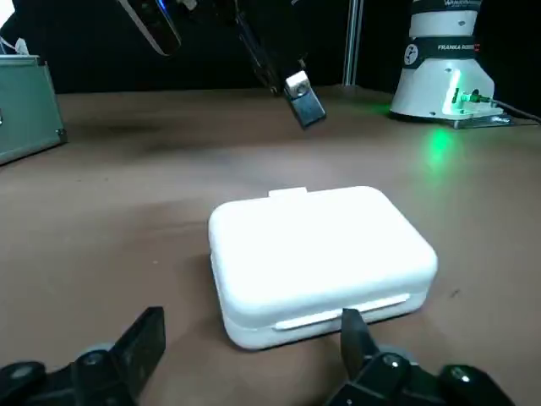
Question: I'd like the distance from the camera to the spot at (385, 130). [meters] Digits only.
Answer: 0.569

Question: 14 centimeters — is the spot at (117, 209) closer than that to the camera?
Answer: No.

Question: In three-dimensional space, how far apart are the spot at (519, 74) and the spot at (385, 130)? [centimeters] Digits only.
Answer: 32.5

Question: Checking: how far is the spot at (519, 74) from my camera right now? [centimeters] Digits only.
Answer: 64.0

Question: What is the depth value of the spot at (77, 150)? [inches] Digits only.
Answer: 18.1

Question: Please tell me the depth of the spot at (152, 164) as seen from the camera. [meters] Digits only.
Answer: 0.404

